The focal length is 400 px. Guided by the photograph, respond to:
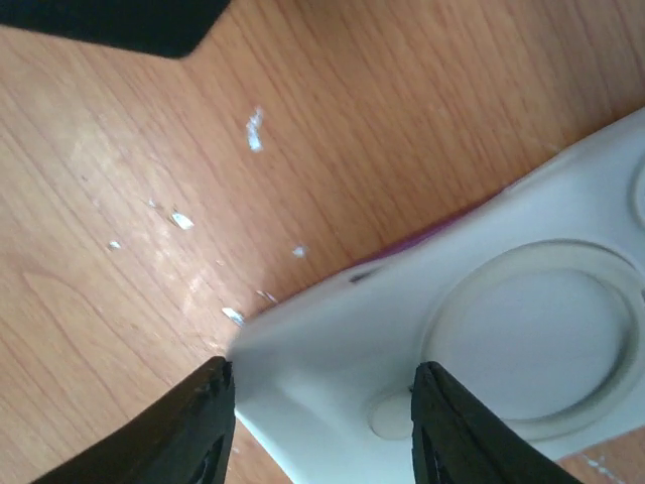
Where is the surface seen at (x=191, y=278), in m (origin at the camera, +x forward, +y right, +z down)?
(0.112, -0.037, 0.011)

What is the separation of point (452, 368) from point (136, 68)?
0.359 feet

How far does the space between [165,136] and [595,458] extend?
6.18 inches

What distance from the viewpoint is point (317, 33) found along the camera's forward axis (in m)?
0.096

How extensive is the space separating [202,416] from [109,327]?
0.056 m

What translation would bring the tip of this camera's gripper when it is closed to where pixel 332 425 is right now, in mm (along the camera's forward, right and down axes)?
(6, 1, 15)

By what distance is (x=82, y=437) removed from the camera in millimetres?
126

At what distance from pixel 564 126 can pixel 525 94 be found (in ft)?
0.043

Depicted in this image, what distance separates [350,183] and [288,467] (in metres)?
0.078

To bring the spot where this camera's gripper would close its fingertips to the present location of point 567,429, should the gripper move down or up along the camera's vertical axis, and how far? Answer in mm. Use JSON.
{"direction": "down", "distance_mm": 17}

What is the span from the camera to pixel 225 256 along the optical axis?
0.110 metres

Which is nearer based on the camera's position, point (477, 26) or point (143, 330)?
point (477, 26)

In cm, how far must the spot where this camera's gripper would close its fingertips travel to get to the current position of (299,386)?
0.8

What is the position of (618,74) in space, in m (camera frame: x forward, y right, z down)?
(0.094, 0.072, -0.040)

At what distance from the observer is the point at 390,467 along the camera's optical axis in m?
0.106

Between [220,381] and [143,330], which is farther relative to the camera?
[143,330]

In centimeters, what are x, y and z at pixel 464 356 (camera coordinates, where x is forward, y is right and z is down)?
(9.6, 3.5, 2.9)

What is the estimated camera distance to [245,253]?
0.359 ft

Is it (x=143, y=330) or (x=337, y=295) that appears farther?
(x=143, y=330)

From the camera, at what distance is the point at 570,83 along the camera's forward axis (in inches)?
3.76

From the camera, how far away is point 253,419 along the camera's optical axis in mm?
101

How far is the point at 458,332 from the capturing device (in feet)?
0.310

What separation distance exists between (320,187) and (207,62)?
4.2 centimetres

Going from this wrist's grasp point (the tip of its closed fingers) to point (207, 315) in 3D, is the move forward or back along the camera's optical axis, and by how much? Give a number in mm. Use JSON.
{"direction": "forward", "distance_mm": 19}

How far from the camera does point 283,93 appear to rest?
0.099 meters
